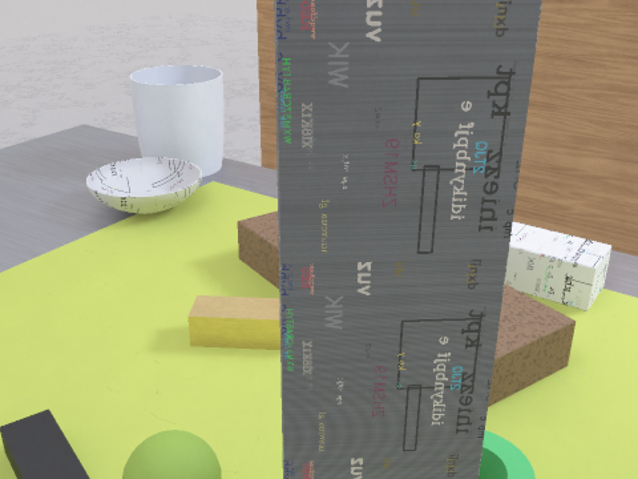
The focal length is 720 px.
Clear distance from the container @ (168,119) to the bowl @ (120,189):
0.6 inches
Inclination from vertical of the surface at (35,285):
90 deg
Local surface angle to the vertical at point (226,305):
90 deg
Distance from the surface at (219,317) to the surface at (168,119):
11.1 inches
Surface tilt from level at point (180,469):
37 deg
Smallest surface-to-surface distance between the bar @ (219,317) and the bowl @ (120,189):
5.9 inches
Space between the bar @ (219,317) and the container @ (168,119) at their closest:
9.9 inches
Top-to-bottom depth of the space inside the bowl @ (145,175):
0.8 inches
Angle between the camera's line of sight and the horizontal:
25 deg
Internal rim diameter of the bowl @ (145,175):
3.5 inches
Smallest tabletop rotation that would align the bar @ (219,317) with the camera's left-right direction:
4 deg
